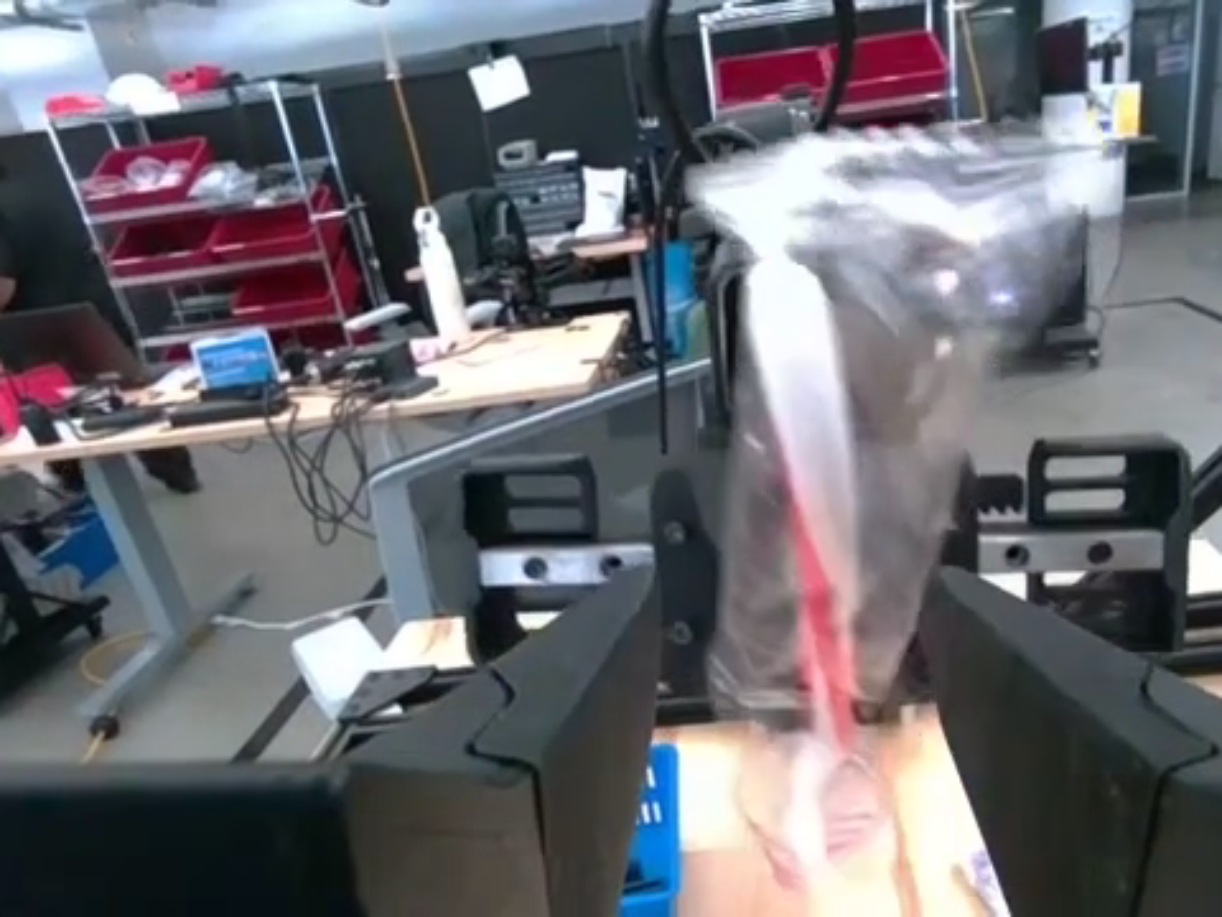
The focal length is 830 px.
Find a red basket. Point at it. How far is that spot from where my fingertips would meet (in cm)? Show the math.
Where the fingertips would meet: pixel (798, 610), depth ≈ 11.0 cm
Red basket: pixel (260, 233), depth ≈ 432.5 cm
Forward = object depth - fingertip depth = 432.5 - 11.0 = 421.5 cm
Right of the fingertips ≈ -244.8 cm
Down from the fingertips ≈ -124.8 cm
Distance = sqrt(forward^2 + right^2 + down^2) = sqrt(421.5^2 + (-244.8)^2 + (-124.8)^2) = 503.2 cm
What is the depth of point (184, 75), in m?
4.201
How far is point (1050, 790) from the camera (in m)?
0.074
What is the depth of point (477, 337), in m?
2.320
